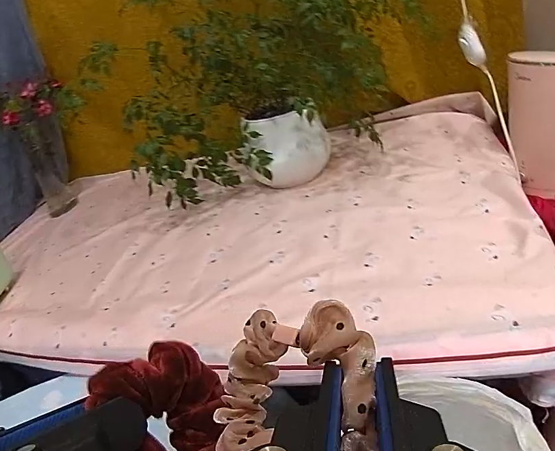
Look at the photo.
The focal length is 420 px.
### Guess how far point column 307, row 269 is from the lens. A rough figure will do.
It's roughly 520 millimetres from the lens.

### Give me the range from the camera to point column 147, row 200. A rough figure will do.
The camera is 937 millimetres from point column 147, row 200.

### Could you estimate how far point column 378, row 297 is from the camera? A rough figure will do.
Around 436 millimetres.

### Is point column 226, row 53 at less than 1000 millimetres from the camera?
Yep

